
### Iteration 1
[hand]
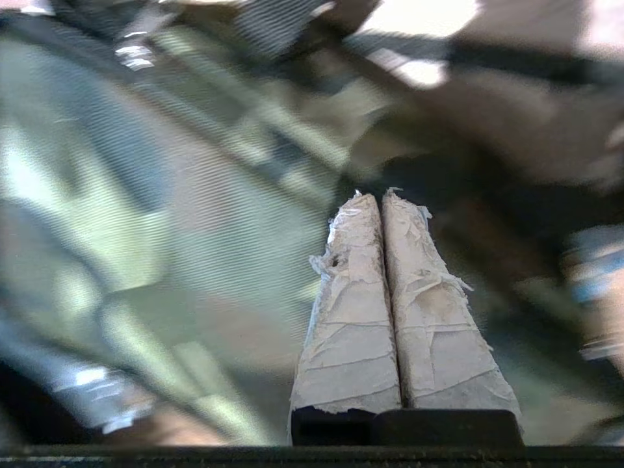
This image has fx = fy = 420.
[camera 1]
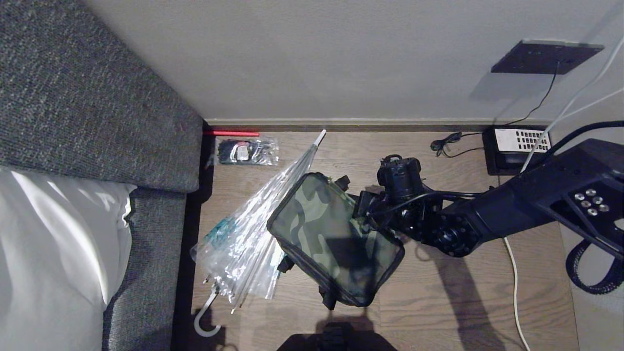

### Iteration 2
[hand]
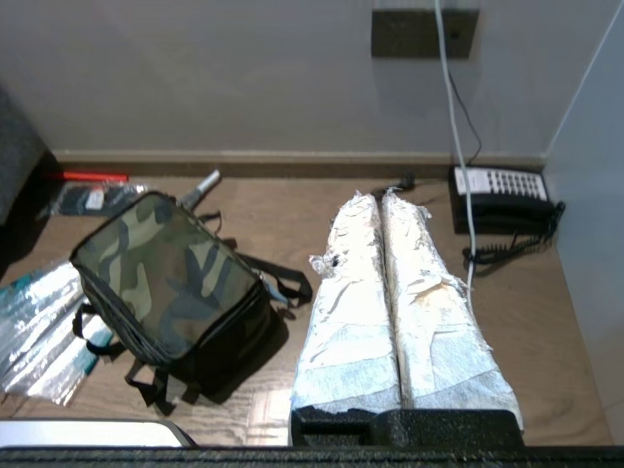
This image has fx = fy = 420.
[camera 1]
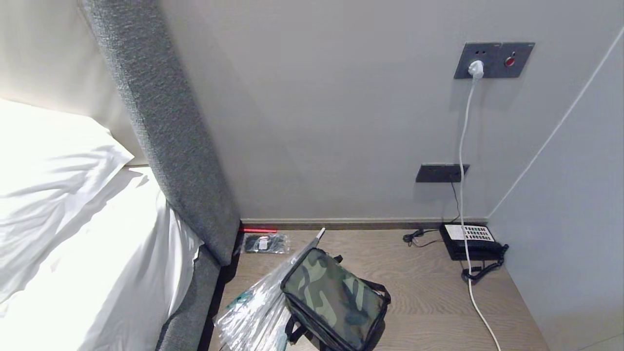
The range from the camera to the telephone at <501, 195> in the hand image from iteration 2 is 87cm.
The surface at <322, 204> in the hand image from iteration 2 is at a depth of 99cm.
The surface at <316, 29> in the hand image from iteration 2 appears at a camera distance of 73cm.
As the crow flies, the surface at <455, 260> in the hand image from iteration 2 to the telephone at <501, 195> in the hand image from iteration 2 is 17cm.
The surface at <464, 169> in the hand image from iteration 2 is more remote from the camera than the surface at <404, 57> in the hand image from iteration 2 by 17cm.
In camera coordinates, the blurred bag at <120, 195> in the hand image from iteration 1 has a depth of 19cm.
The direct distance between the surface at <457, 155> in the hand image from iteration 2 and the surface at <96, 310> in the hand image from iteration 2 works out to 79cm.
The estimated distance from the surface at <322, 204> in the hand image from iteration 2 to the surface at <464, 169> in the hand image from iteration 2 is 34cm.
